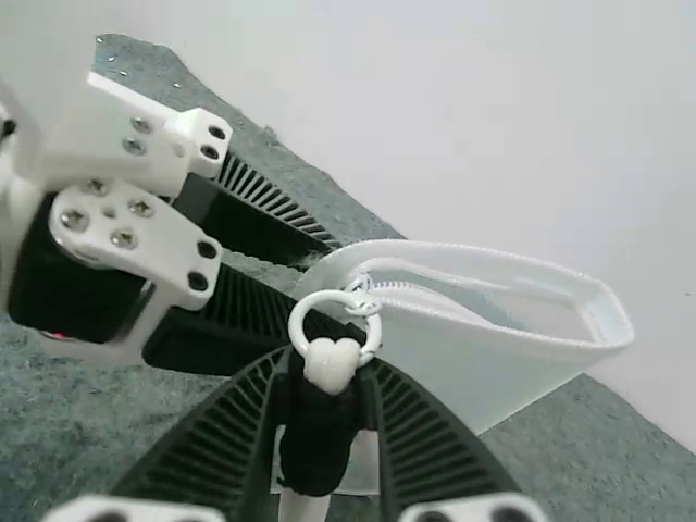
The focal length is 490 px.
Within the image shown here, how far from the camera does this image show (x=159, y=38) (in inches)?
28.89

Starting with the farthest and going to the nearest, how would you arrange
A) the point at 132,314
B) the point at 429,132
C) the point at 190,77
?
the point at 190,77, the point at 429,132, the point at 132,314

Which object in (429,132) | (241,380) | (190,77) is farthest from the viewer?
(190,77)

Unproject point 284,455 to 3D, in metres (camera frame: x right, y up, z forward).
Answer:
(-0.018, -0.049, 0.124)

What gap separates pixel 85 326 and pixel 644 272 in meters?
0.488

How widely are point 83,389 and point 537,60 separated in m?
0.467

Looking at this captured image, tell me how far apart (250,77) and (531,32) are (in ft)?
1.193

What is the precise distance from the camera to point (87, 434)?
27.8cm

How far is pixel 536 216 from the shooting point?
1.696ft

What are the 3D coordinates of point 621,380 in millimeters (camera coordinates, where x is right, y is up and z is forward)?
(280, -126, 523)

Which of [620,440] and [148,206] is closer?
[148,206]

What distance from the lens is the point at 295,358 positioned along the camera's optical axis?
12.5 centimetres

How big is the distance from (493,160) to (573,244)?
0.394 feet

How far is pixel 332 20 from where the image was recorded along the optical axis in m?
0.572

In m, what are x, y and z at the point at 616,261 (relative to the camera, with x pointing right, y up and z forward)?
(0.255, 0.000, 0.487)

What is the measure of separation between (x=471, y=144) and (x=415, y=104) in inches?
3.07

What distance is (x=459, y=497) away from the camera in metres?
0.079

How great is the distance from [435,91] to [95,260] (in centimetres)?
47.4

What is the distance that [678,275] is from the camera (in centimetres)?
46.0

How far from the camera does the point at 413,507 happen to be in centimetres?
8.0

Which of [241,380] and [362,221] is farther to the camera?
[362,221]

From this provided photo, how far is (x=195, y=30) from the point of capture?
2.252ft

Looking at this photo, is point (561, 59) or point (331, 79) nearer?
point (561, 59)
